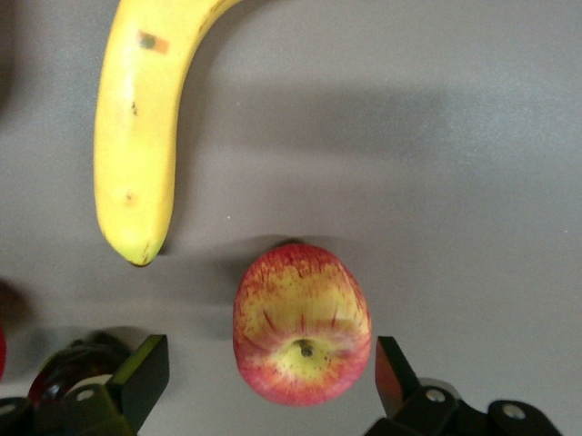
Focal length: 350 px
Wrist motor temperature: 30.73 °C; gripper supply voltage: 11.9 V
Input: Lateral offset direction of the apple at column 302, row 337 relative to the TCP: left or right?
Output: Right.
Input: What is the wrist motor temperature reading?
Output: 30.73 °C
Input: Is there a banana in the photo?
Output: Yes, there is a banana in the photo.
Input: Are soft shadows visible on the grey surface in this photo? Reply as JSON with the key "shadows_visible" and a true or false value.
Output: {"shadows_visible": true}
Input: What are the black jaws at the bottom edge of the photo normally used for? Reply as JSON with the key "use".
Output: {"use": "gripping and holding objects"}
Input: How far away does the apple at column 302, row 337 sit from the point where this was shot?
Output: About 0.152 metres.
